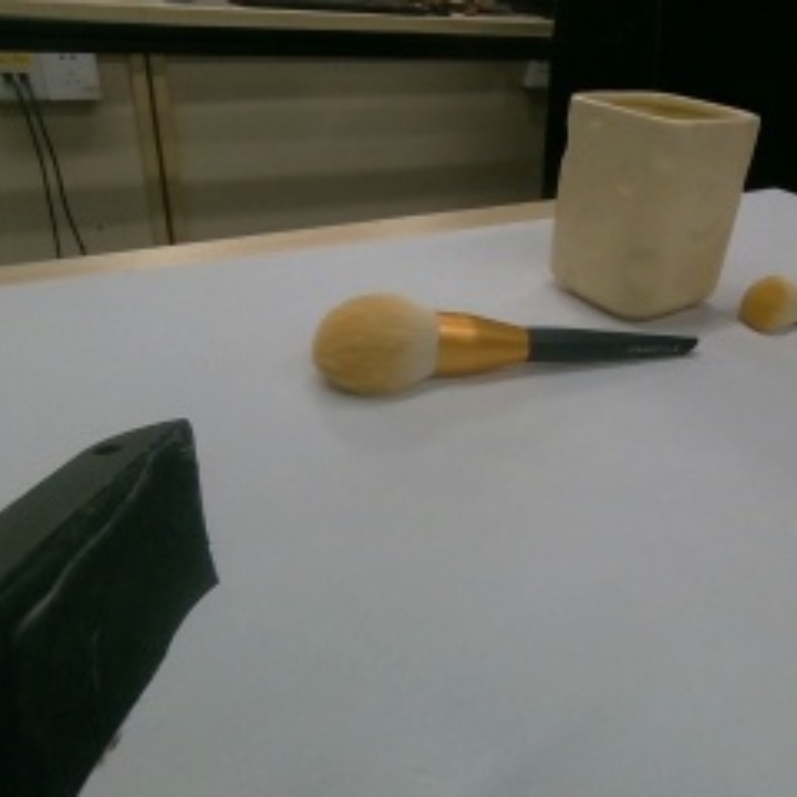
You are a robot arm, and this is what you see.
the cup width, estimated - 9.6 cm
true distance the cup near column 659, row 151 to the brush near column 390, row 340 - 16.6 cm
